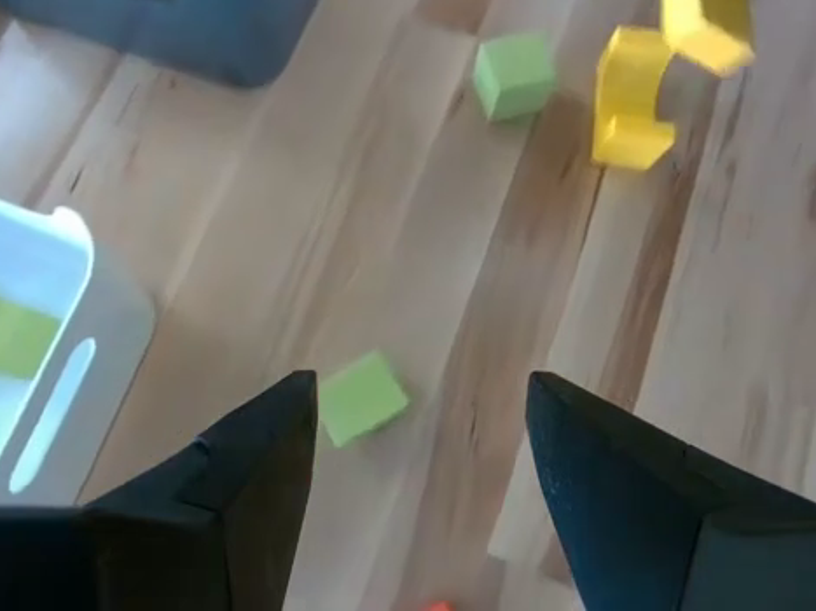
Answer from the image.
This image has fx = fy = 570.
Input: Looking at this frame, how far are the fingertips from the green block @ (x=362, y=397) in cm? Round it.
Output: 14 cm.
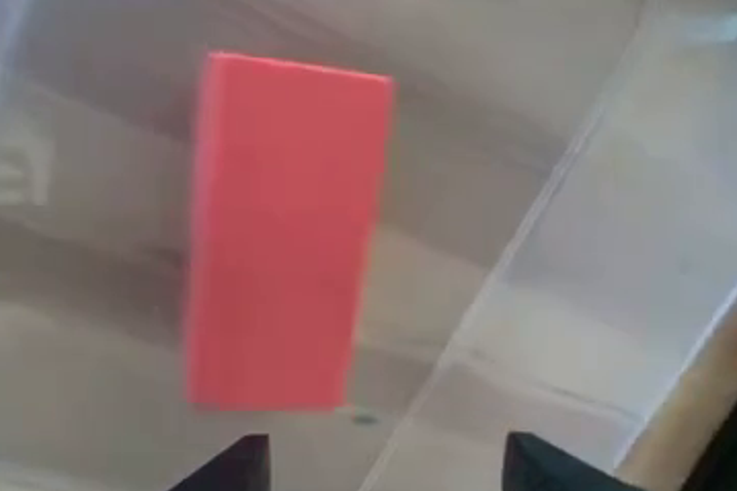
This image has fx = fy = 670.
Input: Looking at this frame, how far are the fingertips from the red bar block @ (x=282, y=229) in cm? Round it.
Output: 4 cm.
